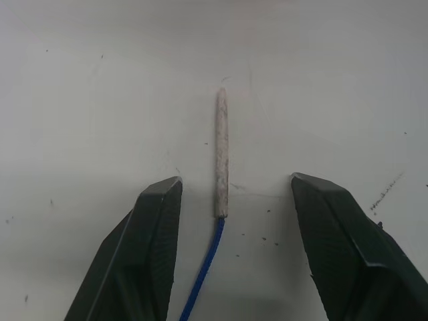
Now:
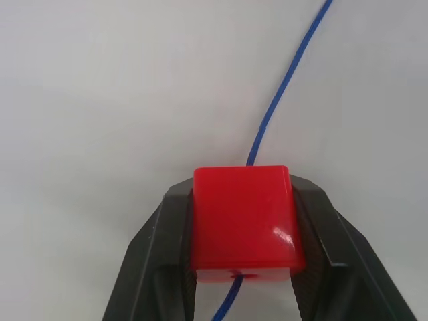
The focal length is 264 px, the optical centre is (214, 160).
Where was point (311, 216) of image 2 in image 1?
on the gripper
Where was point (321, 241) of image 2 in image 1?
on the gripper
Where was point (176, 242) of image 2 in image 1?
on the gripper
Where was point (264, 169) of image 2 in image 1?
moved
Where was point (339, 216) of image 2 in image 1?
on the gripper
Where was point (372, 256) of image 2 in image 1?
on the gripper
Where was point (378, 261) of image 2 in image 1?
on the gripper
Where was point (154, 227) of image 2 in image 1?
on the gripper
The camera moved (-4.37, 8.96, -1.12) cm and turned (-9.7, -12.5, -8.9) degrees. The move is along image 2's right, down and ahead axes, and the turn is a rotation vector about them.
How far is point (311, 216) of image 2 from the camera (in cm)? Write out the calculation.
In image 1: it moves with the camera, so can't triangulate
Depth by eye ≈ 6.7 cm
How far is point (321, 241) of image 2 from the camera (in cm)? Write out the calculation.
In image 1: it moves with the camera, so can't triangulate
Depth by eye ≈ 6.0 cm
